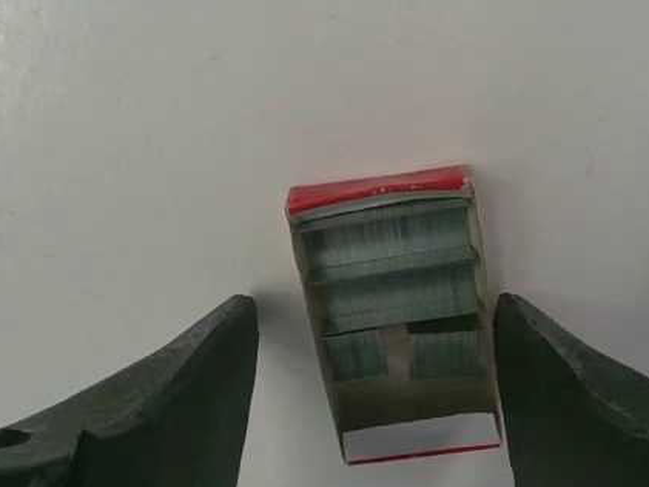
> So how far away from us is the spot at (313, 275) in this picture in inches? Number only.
5.5
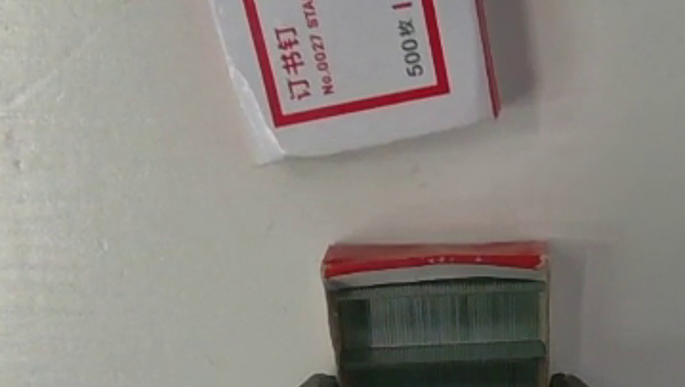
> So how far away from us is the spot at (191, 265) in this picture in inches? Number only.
5.8
